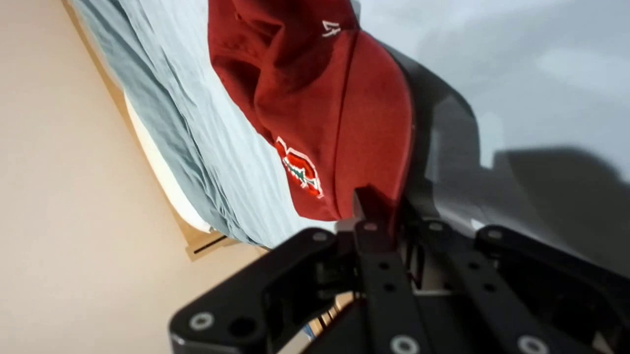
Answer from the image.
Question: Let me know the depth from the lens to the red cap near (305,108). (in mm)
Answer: Roughly 195 millimetres from the viewpoint.

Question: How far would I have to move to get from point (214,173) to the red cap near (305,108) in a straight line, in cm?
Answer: 85.5 centimetres or so.

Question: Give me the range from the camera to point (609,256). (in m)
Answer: Roughly 0.126 metres.

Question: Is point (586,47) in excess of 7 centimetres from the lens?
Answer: Yep.

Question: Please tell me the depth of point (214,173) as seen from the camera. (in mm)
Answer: Roughly 1003 millimetres.

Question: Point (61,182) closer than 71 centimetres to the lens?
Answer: Nope.

